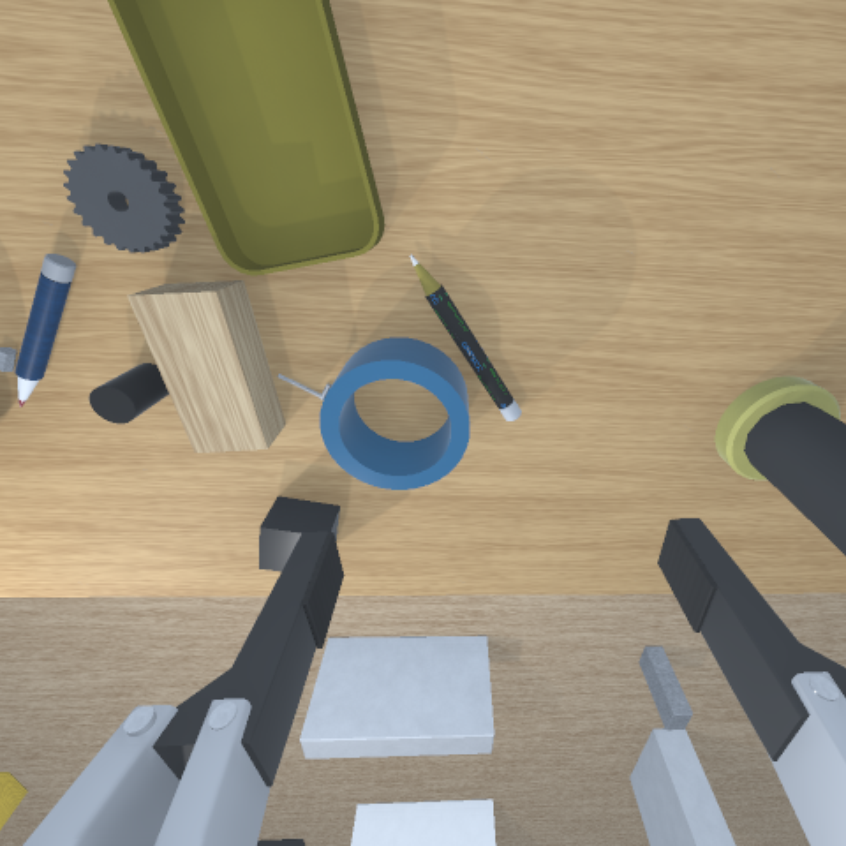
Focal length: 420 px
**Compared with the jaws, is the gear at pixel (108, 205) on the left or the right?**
Left.

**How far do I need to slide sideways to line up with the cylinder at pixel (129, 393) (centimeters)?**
Left: 22.8 centimeters.

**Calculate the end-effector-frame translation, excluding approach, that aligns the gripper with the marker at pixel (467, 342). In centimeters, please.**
Left: 0.7 centimeters / up: 0.2 centimeters.

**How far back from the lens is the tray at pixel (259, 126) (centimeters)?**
23.6 centimeters.

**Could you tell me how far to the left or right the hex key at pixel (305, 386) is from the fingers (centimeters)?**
Left: 13.0 centimeters.

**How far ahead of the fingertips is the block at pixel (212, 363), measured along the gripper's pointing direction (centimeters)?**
16.5 centimeters.

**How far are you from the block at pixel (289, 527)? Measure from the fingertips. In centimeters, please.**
26.7 centimeters.

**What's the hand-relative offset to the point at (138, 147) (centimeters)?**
Left: 19.6 centimeters / up: 11.7 centimeters / forward: 20.3 centimeters.

